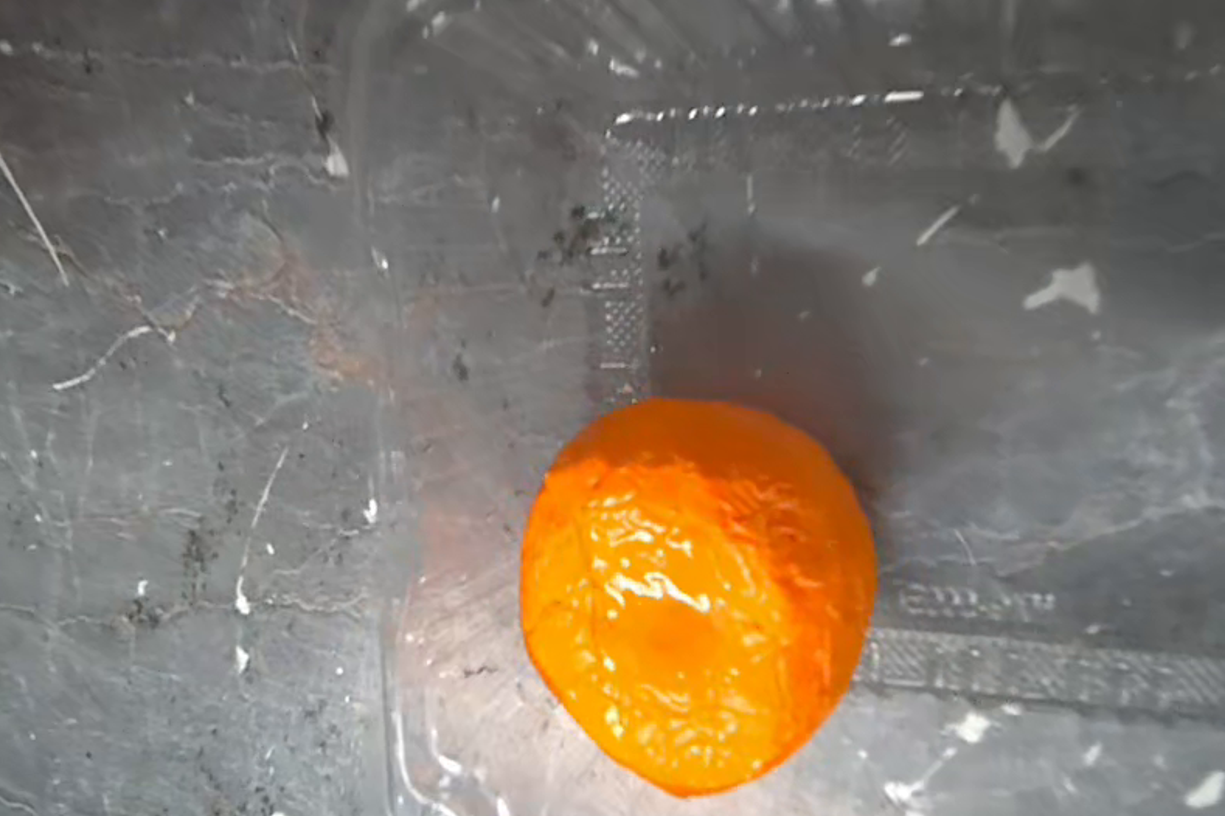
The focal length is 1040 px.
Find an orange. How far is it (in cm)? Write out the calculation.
Pixel: (699, 570)
Edges: (580, 437), (816, 731)
Size in the image = √((816 - 580)² + (731 - 437)²) = 377 px
Physical size ≈ 5.4 cm
Depth = focal length × physical size / size in the image = 1040 × 5.4 / 377 = 14.9 cm
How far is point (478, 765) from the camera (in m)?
0.22
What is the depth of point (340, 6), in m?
0.20
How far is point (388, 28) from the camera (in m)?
0.20
